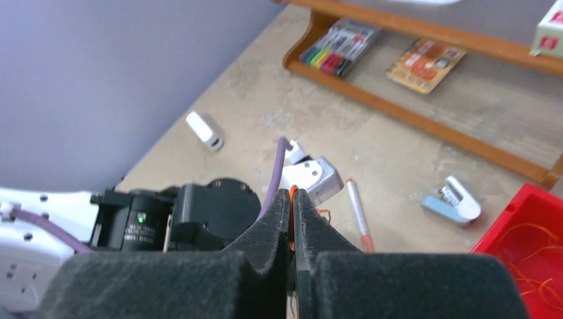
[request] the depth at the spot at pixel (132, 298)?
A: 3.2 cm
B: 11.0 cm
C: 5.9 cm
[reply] A
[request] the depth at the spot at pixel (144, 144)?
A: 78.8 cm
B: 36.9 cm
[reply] A
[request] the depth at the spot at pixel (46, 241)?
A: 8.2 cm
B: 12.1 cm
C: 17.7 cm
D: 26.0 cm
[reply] D
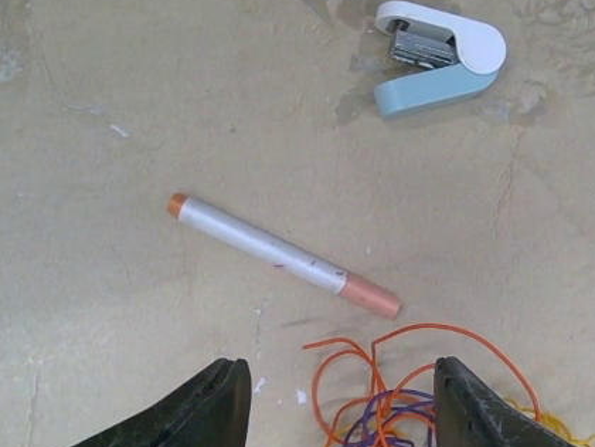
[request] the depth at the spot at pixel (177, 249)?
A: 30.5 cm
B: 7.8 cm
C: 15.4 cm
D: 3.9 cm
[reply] A
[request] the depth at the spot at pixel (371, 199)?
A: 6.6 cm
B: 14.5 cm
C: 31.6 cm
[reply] C
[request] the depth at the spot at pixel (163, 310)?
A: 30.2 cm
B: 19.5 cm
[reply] A
